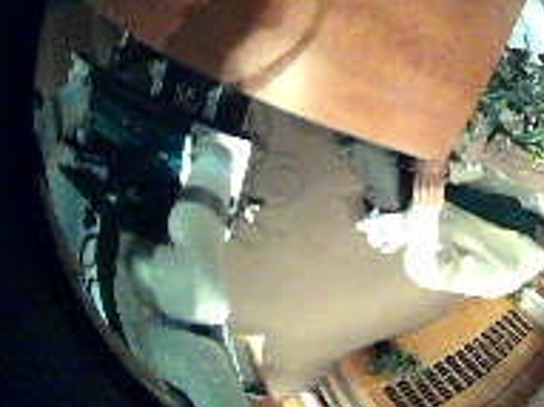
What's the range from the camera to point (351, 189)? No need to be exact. The camera is 1.45 m from point (351, 189).
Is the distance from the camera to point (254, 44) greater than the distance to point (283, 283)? no
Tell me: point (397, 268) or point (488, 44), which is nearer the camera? Point (488, 44) is closer.
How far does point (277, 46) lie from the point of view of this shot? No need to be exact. Somewhere near 0.32 m.
